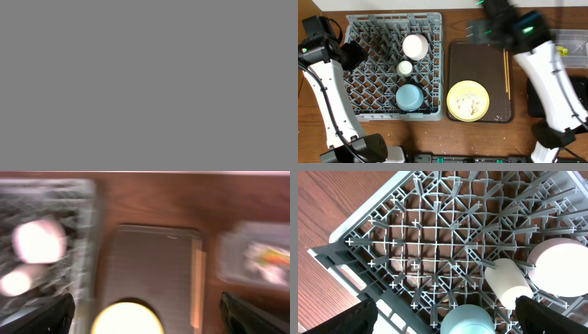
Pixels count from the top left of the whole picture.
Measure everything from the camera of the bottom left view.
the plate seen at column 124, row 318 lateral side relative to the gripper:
left
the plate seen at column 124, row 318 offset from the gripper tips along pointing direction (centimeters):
22.2
